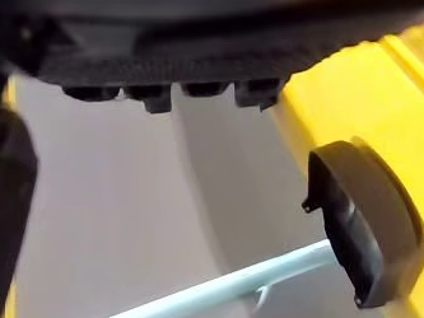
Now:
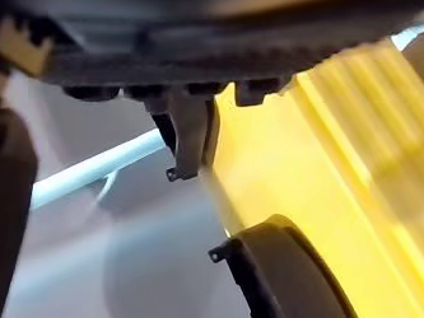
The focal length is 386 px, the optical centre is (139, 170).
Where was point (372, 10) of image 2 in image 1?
on the gripper
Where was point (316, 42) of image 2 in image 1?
on the gripper
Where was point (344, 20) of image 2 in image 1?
on the gripper
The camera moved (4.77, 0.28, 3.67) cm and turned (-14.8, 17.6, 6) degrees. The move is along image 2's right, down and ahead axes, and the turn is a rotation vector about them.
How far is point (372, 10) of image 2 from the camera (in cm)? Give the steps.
Match in image 1: it moves with the camera, so can't triangulate
Estimated depth: about 5.2 cm
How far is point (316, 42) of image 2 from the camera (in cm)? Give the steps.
Match in image 1: it moves with the camera, so can't triangulate
Estimated depth: about 5.9 cm
